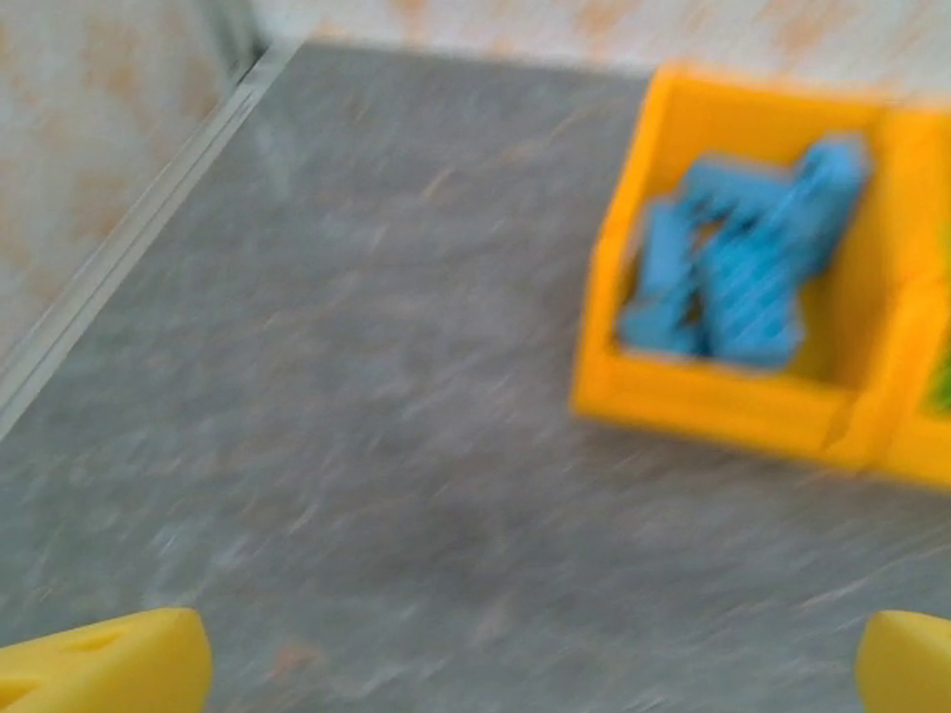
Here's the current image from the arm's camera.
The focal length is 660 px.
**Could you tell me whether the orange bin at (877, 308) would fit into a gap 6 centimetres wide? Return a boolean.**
false

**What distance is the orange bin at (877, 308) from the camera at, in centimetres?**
26.7

